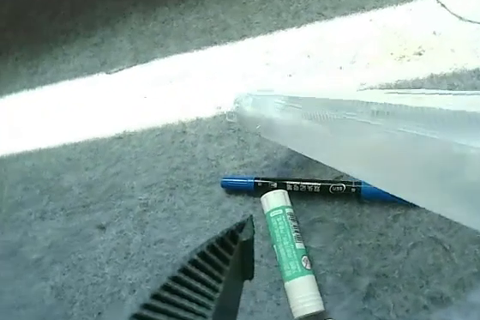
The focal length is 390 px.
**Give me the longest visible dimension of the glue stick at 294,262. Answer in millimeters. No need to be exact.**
85

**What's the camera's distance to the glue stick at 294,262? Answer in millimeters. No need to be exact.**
251

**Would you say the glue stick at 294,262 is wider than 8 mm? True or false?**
true

